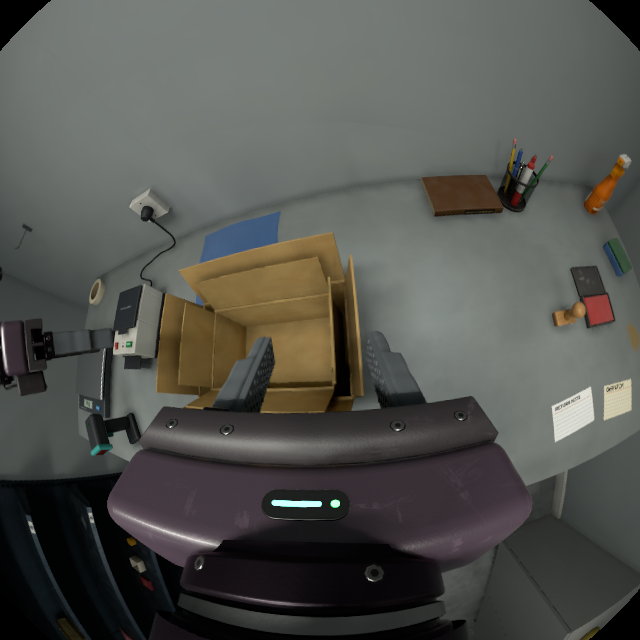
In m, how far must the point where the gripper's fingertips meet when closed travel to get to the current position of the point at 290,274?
0.209

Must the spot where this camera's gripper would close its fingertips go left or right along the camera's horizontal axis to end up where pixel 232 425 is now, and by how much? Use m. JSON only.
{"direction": "left", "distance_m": 0.027}

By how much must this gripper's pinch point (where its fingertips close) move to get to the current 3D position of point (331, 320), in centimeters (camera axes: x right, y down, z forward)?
(1.4, -1.8, 13.1)

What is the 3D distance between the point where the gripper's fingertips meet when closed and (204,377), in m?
0.294

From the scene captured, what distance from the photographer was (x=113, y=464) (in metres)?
1.119

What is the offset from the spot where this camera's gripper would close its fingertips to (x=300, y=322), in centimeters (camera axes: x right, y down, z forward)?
(-3.8, -1.3, 33.1)

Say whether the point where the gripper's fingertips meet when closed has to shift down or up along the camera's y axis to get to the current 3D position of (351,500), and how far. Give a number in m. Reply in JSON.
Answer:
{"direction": "down", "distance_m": 0.021}

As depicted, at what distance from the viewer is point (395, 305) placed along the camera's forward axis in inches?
18.12

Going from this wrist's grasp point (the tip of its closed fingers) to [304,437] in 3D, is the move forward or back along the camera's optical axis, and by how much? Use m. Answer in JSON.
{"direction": "back", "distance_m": 0.098}

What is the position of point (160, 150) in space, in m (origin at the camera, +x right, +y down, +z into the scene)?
(-0.350, -0.372, 0.386)

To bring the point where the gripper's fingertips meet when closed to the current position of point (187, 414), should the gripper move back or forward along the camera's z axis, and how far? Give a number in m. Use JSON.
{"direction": "back", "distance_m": 0.090}

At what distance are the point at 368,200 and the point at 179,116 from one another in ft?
1.508

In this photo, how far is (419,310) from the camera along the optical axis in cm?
44.5

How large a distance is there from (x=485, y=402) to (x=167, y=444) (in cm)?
47.3

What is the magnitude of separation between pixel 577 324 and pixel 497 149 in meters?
0.437

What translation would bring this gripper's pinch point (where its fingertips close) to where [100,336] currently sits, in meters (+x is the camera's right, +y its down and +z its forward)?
(-0.231, -0.001, 0.031)

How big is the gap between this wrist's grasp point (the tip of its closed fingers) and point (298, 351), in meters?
0.321

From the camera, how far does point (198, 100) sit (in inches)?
11.77

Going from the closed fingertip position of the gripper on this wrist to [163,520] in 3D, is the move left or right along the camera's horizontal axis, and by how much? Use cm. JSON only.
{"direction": "left", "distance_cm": 3.5}

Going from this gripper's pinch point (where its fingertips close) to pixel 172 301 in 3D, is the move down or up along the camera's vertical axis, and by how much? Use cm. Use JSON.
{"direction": "up", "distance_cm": 4.9}
